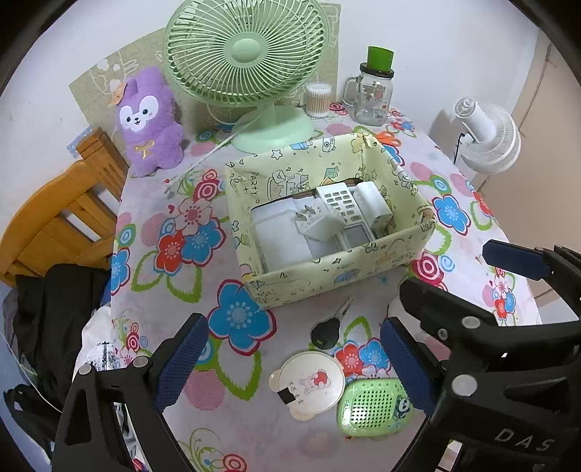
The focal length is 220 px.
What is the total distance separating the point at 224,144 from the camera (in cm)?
41.0

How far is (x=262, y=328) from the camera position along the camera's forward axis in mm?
250

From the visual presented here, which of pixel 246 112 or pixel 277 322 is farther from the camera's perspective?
pixel 246 112

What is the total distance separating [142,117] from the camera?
0.285 m

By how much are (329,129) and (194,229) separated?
0.337 meters

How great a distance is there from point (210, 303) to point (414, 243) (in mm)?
247

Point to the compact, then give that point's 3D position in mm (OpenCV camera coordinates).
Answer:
(309,385), at (18, 143, 211)

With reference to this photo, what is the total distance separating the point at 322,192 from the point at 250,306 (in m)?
0.177

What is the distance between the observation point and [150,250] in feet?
1.000

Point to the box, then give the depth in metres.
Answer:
(327, 272), 0.192 metres

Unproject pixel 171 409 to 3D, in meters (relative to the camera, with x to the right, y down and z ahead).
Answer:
(-0.155, 0.200, 0.201)

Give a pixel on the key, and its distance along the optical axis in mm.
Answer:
[327, 332], 241 mm

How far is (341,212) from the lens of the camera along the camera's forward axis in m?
0.280

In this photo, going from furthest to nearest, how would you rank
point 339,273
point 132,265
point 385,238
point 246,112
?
point 246,112 → point 132,265 → point 339,273 → point 385,238

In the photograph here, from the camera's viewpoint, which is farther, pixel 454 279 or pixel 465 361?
pixel 454 279

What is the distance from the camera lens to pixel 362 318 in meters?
0.250

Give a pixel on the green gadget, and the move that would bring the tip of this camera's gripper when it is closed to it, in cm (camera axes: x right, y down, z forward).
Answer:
(374,407), offset (9.2, 13.9, 6.5)

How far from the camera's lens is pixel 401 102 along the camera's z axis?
0.526 meters

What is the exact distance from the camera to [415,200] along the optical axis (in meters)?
0.210

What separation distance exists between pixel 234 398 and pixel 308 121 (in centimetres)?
50.0

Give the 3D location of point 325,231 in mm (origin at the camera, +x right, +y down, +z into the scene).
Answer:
(37, -25, 251)
